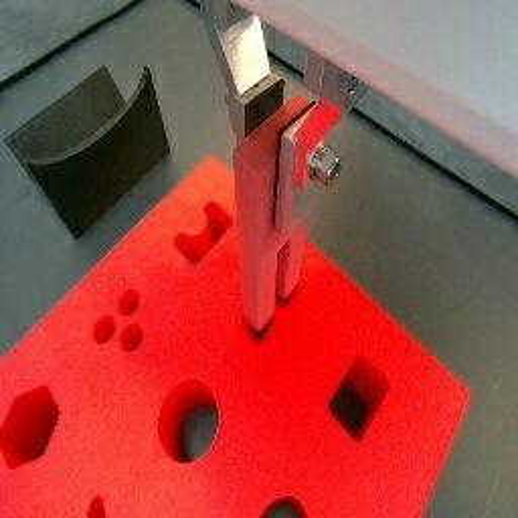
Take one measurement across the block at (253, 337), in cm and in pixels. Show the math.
Physical span ≈ 25.1 cm
Edges: (25, 337), (409, 337)
Span in pixels = 409 − 25 = 384 px
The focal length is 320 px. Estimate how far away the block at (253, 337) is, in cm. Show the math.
Depth = focal length × physical span / span in pixels = 320 × 25.1 / 384 = 20.9 cm
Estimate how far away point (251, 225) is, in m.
0.139
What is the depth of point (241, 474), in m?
0.172
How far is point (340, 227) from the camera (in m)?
0.299
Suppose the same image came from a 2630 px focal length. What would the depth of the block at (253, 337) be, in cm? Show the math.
Depth = focal length × physical span / span in pixels = 2630 × 25.1 / 384 = 171.9 cm
